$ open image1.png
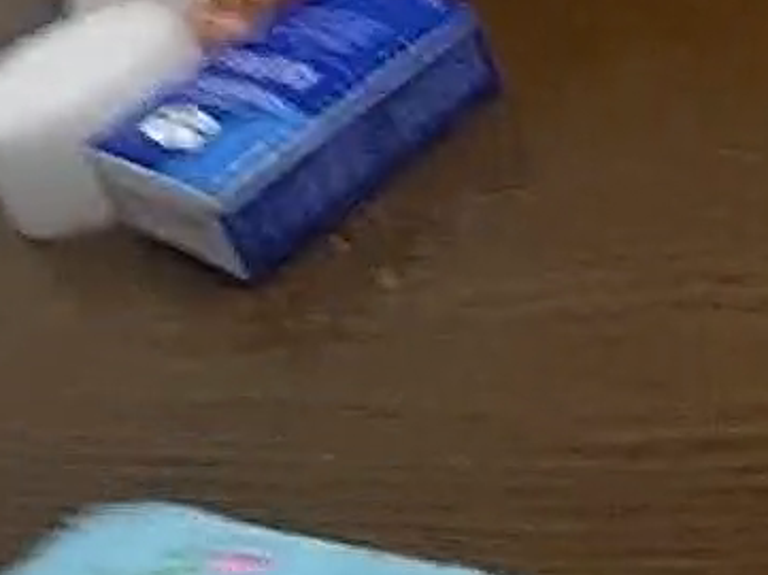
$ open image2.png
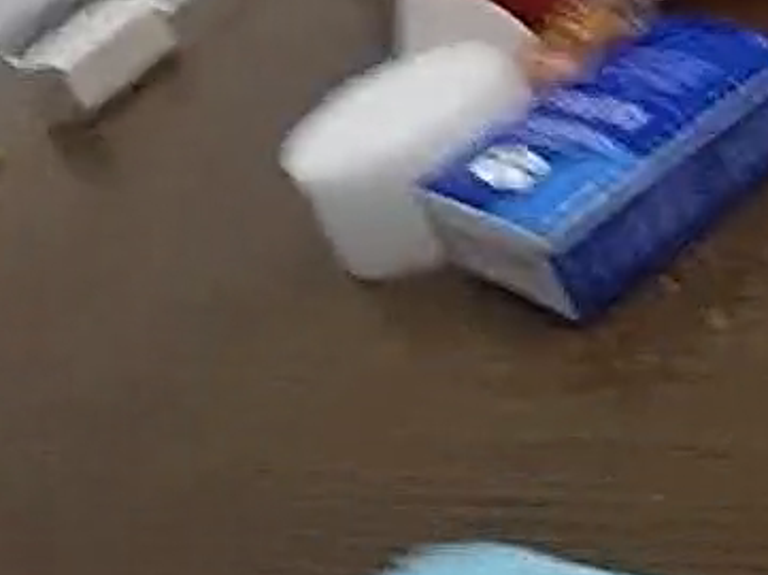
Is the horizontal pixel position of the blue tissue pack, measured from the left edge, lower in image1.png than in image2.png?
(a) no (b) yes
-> b
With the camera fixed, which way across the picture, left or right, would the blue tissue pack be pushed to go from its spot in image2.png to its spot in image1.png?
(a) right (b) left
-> b
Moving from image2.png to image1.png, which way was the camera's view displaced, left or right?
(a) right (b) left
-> a
